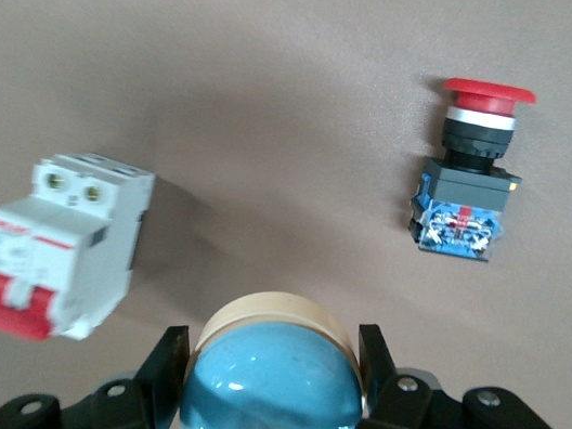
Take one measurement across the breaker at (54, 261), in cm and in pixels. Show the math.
True size ≈ 8.2 cm
Edge pixels: (35, 340), (81, 154)
Apparent size = √((81 - 35)² + (340 - 154)²) = 192 px
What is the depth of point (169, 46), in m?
0.20
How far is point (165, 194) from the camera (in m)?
0.22
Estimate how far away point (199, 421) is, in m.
0.12
